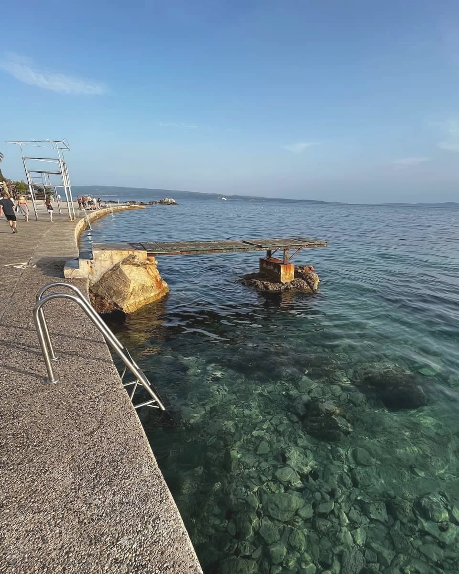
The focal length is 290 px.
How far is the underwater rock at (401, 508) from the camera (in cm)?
337.1
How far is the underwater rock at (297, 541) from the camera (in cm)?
305.3
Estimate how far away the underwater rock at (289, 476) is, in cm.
367.0
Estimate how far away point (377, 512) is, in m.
3.344
